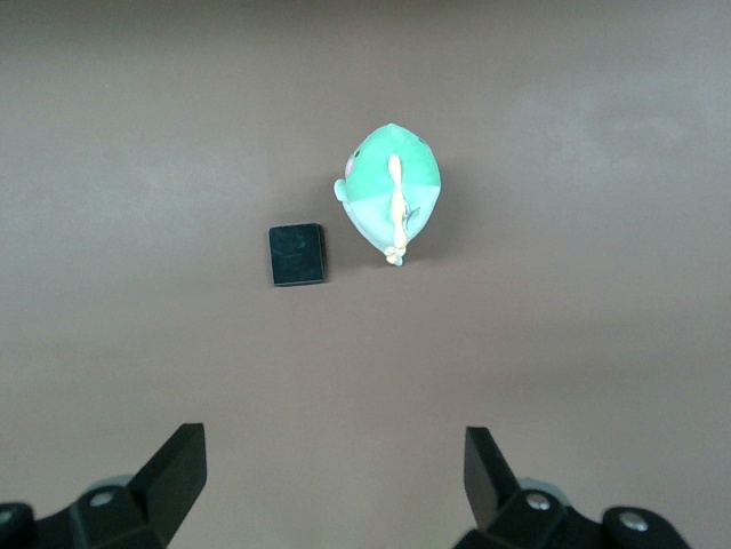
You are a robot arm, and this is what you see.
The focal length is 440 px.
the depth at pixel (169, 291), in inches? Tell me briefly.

In camera coordinates, pixel (169, 291) has a depth of 25.3 in.

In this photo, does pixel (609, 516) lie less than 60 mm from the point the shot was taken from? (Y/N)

N.

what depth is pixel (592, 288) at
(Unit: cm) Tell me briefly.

Along the camera's viewing axis, pixel (592, 288) is 63.2 cm out.

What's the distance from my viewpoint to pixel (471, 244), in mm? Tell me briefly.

Along the camera's viewing axis, pixel (471, 244) is 630 mm out.

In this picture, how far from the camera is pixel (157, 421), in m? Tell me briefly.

From where the picture was taken, pixel (157, 421) is about 0.661 m away.

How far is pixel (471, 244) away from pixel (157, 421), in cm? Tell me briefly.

The actual distance between pixel (471, 244) and pixel (157, 421) is close to 53.5 cm.

